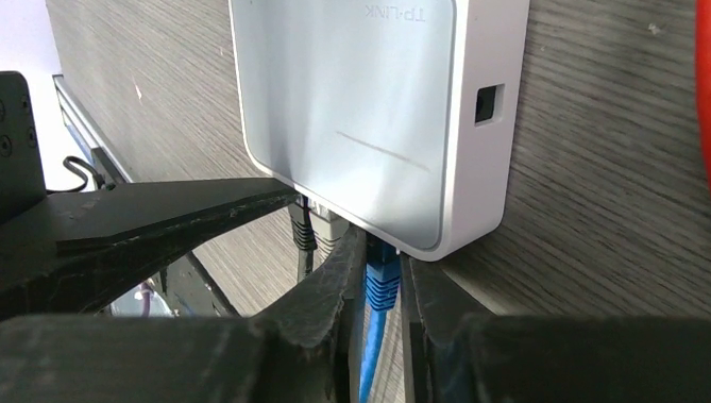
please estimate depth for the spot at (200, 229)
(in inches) 5.3 inches.
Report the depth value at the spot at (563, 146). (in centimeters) 10.0 centimeters.
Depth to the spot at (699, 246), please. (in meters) 0.083 meters.
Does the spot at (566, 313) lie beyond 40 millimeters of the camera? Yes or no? Yes.
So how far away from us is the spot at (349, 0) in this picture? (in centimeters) 10.9 centimeters.
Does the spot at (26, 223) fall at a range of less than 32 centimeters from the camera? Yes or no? Yes.
